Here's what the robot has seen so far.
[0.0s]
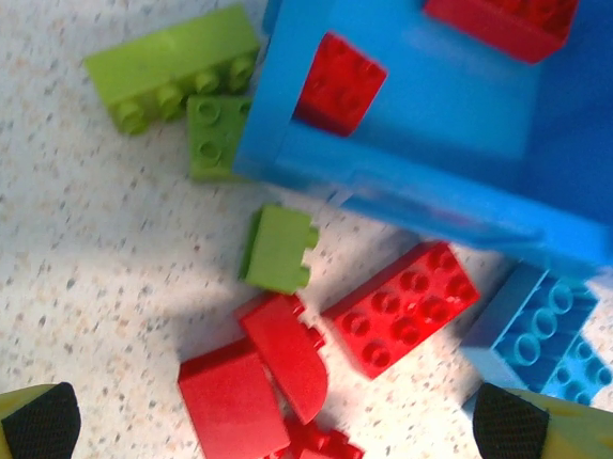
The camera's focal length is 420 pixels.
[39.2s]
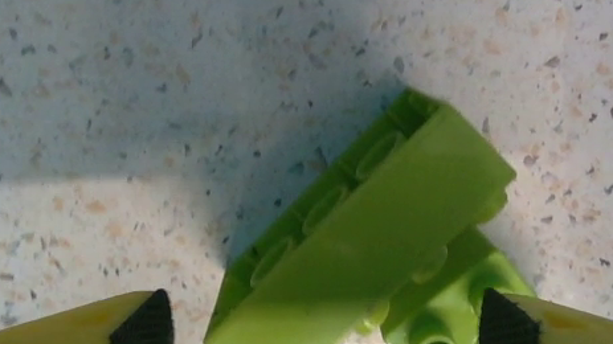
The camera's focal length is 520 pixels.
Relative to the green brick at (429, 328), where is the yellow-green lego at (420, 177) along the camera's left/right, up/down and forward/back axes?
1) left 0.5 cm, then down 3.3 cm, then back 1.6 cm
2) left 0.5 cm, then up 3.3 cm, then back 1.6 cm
2
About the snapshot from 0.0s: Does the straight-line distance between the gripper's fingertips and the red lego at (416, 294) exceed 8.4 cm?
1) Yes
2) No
1
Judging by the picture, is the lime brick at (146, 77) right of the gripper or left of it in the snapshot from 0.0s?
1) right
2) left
2
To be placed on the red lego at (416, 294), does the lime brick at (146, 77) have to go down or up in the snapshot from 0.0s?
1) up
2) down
2
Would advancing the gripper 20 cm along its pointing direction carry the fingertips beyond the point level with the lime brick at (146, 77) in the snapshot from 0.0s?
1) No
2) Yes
2
